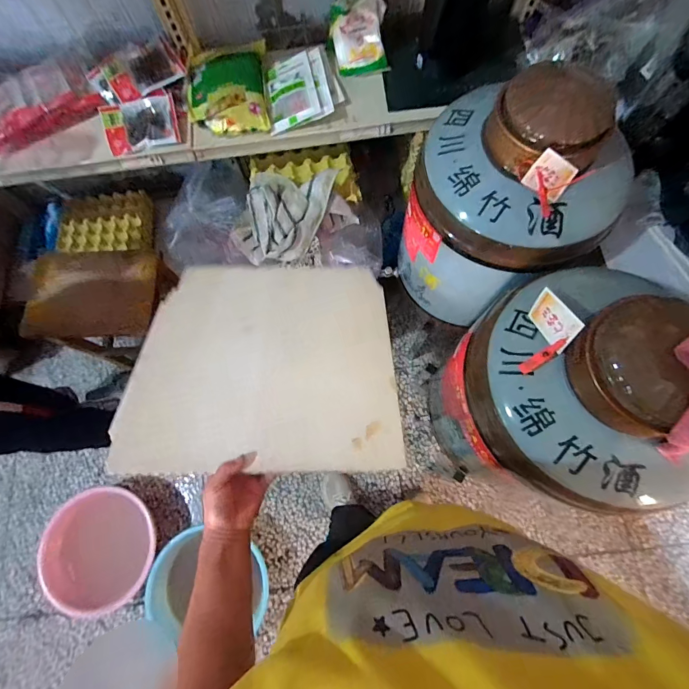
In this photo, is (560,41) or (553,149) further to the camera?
(560,41)

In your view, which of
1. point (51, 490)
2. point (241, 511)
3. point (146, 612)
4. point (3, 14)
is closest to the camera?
point (241, 511)

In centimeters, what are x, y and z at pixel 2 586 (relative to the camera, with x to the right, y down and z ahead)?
(-112.5, 79.7, 117.0)

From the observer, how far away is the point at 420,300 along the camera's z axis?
95.8 cm

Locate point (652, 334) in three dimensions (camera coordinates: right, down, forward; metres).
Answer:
(0.398, -0.013, 0.459)

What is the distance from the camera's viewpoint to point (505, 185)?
1.960 ft

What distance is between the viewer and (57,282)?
108.4 centimetres

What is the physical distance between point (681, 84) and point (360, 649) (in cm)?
101.4

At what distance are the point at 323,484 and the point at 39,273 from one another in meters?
1.102

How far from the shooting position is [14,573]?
118.2cm

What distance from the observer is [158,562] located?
3.643 feet

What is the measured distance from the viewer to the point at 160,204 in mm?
1371

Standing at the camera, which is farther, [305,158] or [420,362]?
[420,362]

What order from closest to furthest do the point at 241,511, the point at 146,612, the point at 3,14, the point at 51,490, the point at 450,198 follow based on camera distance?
the point at 241,511, the point at 450,198, the point at 3,14, the point at 146,612, the point at 51,490

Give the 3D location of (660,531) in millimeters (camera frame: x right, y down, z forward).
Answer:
(1067, 631, 1201)

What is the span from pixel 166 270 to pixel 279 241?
1.291 feet

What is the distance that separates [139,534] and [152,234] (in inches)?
42.29

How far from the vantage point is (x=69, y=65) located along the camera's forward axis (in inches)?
34.35

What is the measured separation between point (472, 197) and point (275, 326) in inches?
15.99

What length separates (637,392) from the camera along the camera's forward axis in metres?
0.442

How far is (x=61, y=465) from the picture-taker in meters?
1.296

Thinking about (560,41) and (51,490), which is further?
(51,490)

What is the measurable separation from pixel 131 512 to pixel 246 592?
3.426 feet
